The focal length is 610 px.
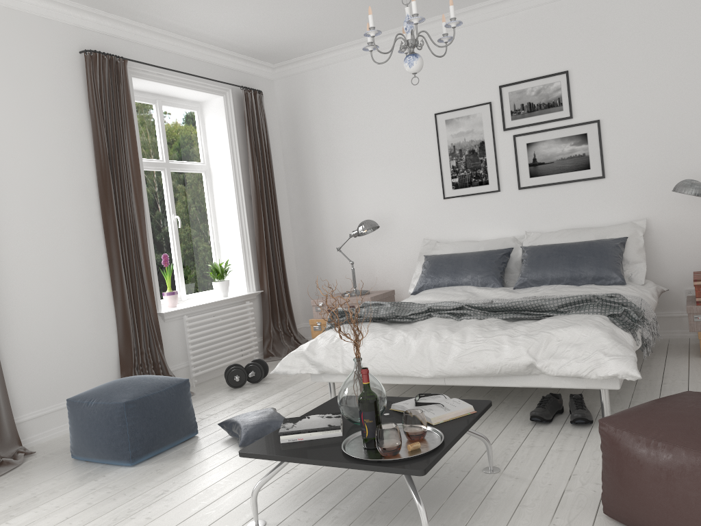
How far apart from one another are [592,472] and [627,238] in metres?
2.64

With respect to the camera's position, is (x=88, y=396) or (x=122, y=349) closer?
(x=88, y=396)

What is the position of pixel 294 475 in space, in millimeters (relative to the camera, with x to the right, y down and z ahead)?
(-271, 1032, 2948)

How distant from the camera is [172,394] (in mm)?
3569

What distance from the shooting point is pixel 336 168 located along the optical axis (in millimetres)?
6328

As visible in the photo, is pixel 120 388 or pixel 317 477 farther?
pixel 120 388

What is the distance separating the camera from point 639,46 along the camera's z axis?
4.86 metres

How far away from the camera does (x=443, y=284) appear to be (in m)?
5.14

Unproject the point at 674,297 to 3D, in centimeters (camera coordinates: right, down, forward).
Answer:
(262, 28, 491)

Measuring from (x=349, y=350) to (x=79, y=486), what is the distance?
5.38ft

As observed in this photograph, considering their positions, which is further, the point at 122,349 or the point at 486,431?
the point at 122,349

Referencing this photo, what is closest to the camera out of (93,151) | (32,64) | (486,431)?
(486,431)

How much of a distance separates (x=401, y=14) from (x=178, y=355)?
356 centimetres

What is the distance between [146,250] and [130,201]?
15.8 inches

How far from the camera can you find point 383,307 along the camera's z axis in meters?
4.15

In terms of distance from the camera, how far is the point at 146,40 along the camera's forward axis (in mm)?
5055

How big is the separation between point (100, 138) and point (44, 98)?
0.45m

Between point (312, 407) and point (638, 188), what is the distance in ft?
10.4

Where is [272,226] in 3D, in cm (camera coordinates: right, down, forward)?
(-79, -37, 618)

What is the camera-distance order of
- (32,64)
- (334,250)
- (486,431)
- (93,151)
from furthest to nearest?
(334,250)
(93,151)
(32,64)
(486,431)

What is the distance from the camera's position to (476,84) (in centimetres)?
553

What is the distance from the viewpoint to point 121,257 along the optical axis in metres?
4.57

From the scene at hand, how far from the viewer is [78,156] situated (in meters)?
4.42
